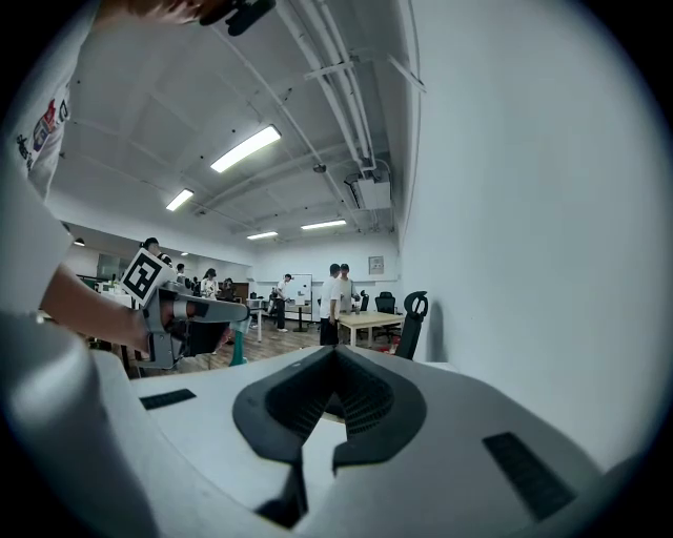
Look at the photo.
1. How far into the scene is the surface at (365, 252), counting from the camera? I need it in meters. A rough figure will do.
Maybe 5.0 m.
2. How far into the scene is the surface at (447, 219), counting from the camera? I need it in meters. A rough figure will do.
Maybe 0.7 m.
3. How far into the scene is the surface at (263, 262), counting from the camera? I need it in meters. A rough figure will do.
Maybe 6.0 m.
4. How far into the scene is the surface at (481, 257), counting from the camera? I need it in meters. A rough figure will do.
Maybe 0.4 m.
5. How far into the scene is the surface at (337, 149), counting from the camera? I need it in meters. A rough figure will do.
Maybe 2.4 m.
